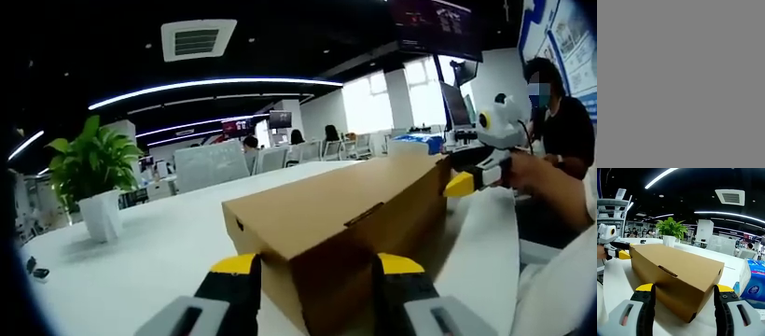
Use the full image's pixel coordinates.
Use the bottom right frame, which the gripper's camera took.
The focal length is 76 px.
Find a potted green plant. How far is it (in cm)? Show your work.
Position in the image: (670, 233)
Opposite edges: (662, 235), (683, 226)
Span in pixels = sqrt((683 - 662)^2 + (235 - 226)^2) = 23 px
Physical span ≈ 25.5 cm
Distance = focal length * physical span / span in pixels = 76 * 25.5 / 23 = 84.3 cm
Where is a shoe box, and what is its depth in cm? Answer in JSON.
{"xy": [679, 276], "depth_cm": 9.3}
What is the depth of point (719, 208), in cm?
289.2
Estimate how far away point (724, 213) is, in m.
3.079
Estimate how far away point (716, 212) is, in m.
3.316
